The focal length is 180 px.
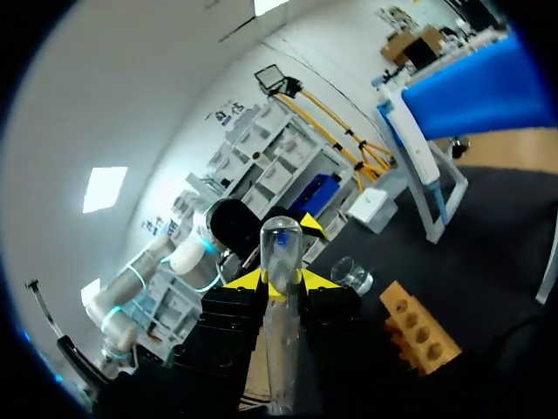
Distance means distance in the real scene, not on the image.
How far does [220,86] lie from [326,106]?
1477 millimetres

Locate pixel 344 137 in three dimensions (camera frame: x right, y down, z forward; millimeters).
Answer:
(794, -856, 2150)

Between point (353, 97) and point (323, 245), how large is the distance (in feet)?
6.571

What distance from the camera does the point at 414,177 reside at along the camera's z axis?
240mm

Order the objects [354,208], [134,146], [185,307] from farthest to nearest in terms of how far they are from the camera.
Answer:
[185,307], [134,146], [354,208]

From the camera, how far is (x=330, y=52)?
6.474 ft

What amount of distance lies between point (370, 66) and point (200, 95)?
2546mm

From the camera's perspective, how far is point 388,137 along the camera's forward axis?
23.5 centimetres

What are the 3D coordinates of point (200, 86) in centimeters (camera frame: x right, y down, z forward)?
(-108.5, -154.5, 187.8)

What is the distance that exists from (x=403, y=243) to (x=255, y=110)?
7.480 ft

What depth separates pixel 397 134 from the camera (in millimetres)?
220

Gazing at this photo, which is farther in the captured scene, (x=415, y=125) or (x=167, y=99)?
(x=167, y=99)

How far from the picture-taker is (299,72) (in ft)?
6.663

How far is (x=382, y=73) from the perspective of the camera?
2002mm

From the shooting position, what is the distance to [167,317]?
2108mm

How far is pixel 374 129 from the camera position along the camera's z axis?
2.150m

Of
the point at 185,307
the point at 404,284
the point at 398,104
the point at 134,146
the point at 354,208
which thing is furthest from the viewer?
the point at 185,307

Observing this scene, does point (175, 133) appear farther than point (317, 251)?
Yes

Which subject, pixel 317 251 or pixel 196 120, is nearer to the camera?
pixel 317 251

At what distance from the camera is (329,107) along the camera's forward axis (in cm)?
211.3

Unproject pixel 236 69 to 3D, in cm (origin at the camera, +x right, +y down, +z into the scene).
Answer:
(-64.7, -190.0, 202.0)

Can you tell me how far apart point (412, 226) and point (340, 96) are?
234.2cm

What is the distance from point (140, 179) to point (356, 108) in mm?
3220
